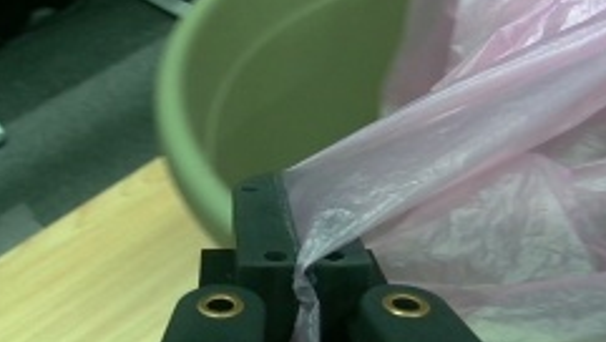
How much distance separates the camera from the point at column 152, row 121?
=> 152 cm
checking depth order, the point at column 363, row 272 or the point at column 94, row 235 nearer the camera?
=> the point at column 363, row 272
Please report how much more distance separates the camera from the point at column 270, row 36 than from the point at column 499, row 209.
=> 12 cm
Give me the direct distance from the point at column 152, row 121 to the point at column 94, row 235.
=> 119 cm
